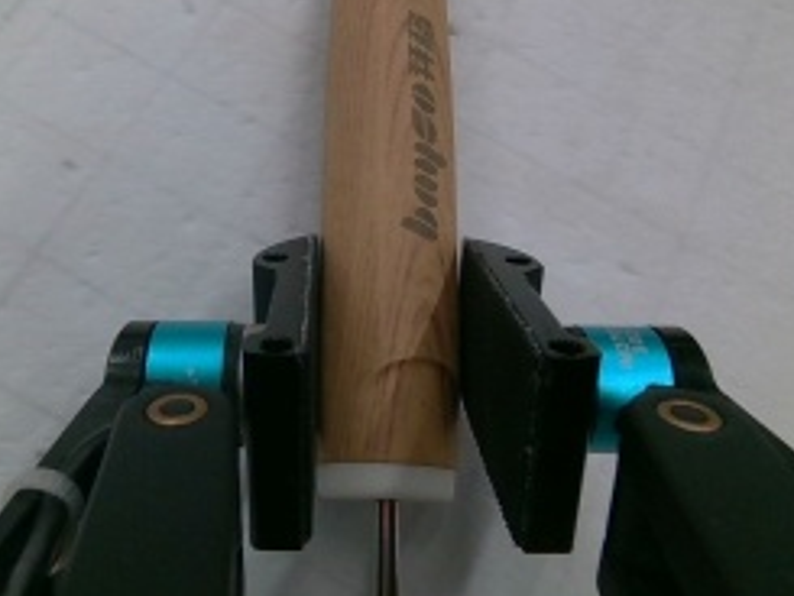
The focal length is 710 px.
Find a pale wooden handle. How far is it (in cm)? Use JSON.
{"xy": [387, 319], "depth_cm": 8.6}
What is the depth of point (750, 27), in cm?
14.6
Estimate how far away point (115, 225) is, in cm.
11.6
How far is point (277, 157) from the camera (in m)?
0.123
